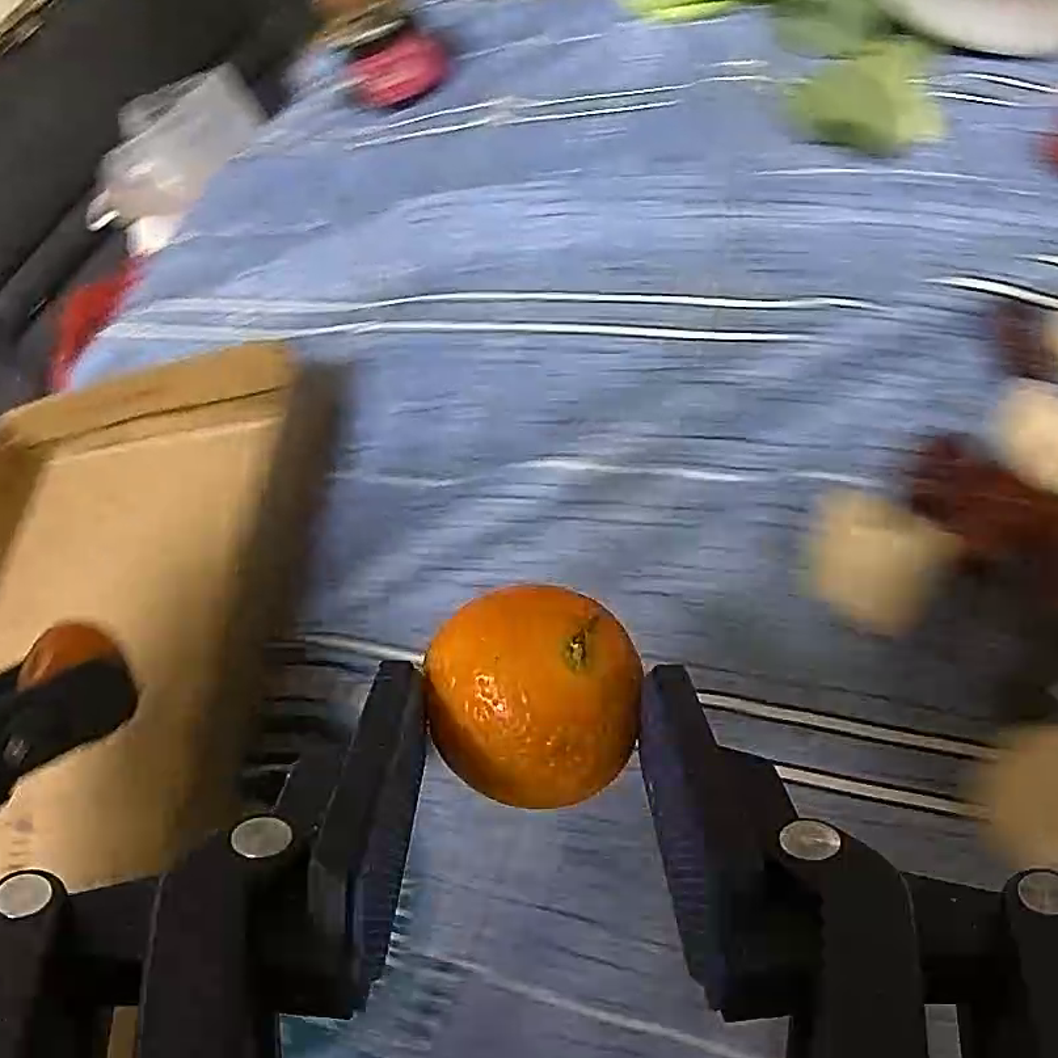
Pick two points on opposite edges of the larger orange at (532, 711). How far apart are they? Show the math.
Physical size ≈ 3.4 cm
Endpoints: (532, 585), (532, 810)
Size in the image = 810 − 585 = 225 px
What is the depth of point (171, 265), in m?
0.444
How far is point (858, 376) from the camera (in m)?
0.231
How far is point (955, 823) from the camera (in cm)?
15.9
